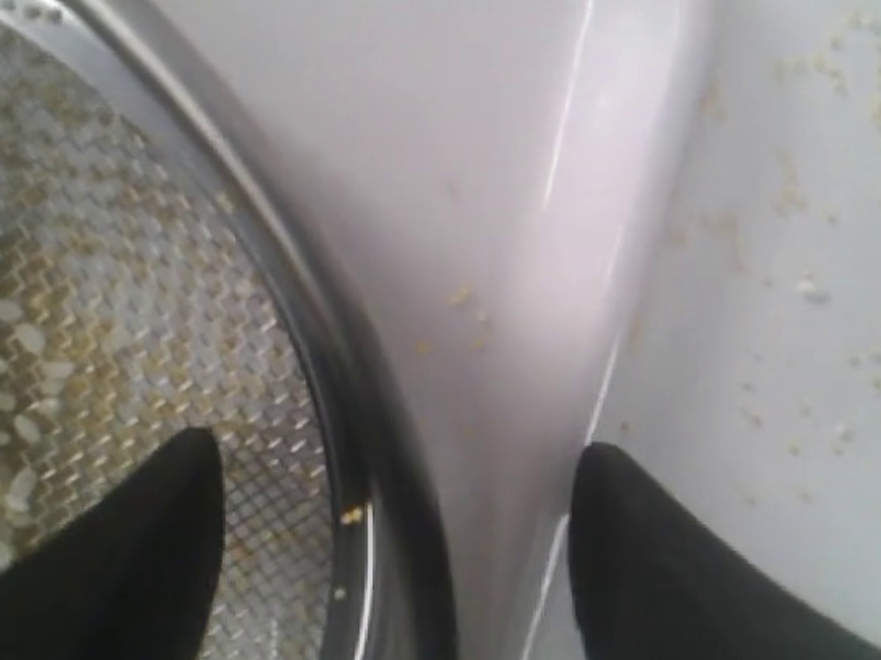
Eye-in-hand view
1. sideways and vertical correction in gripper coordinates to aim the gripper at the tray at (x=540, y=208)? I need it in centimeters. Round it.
Right 2 cm, up 4 cm.
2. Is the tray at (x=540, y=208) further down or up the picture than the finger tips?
Up.
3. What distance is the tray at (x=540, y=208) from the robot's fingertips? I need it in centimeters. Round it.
5 cm.
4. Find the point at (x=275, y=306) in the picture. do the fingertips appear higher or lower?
Lower.
